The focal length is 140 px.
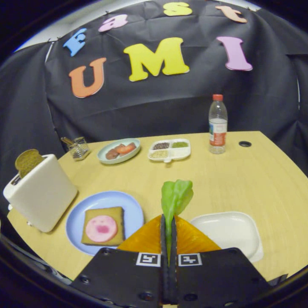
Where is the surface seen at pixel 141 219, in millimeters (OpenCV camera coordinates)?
(-31, 153, 255)

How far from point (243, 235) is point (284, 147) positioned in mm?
932

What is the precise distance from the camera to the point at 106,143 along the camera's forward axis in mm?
809

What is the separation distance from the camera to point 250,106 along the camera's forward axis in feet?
2.029

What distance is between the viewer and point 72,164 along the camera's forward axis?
0.635m

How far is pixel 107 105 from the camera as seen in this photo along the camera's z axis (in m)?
0.821

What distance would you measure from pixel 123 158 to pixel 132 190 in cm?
19.2

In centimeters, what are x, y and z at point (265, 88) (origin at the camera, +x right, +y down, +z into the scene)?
(63.4, -45.7, 51.7)

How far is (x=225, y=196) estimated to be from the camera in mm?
285

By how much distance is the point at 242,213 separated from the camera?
0.202 m

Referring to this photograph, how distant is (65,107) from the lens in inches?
34.07

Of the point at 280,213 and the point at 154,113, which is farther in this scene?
the point at 154,113

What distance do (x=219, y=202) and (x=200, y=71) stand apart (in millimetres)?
739

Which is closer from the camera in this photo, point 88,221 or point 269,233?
point 269,233

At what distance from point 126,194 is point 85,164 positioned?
39.0cm

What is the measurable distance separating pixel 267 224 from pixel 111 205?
0.371m

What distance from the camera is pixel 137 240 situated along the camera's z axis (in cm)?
8.4

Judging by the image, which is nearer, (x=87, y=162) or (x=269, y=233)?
(x=269, y=233)

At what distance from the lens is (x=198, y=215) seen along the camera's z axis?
0.258m

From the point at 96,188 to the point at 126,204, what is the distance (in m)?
0.168

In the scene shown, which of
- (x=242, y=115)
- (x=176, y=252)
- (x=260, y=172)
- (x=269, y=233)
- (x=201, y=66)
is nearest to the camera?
(x=176, y=252)

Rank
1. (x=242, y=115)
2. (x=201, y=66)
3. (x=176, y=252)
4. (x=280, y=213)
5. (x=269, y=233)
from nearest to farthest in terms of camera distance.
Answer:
(x=176, y=252)
(x=269, y=233)
(x=280, y=213)
(x=201, y=66)
(x=242, y=115)

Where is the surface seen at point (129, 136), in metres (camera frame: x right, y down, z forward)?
(-0.163, -0.132, 0.906)
